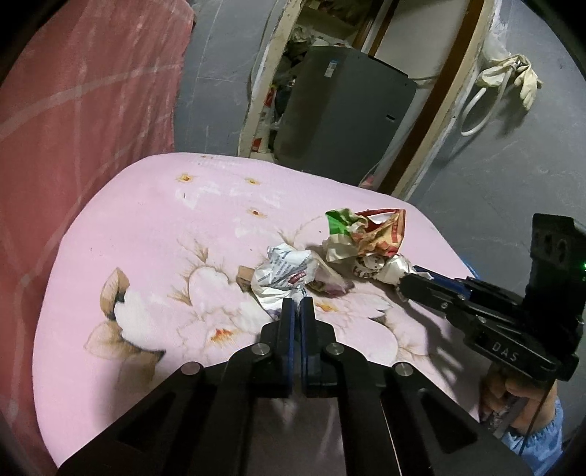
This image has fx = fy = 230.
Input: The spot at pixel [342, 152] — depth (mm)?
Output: 1107 mm.
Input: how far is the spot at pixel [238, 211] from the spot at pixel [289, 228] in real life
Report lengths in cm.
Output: 4.7 cm.
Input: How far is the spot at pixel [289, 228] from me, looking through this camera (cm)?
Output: 19.5 cm.
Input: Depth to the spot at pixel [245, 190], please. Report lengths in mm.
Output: 204 mm.
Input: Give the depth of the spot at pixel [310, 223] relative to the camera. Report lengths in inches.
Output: 8.3 in.
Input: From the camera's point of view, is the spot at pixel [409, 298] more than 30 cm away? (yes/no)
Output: No.
